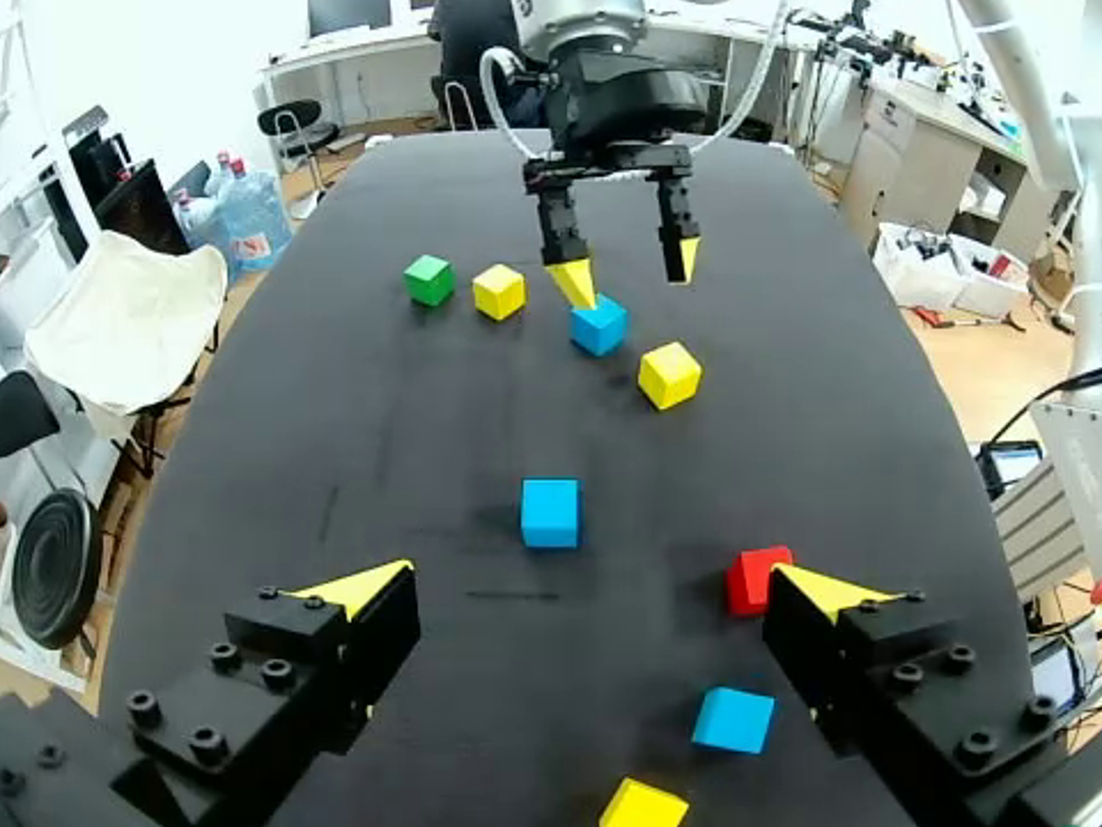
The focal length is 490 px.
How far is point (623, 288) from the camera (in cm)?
42.4
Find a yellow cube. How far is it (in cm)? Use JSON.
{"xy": [666, 371], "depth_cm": 32.3}
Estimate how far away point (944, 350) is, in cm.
151.2
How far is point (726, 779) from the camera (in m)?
0.187
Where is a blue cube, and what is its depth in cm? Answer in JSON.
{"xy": [733, 722], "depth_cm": 18.6}
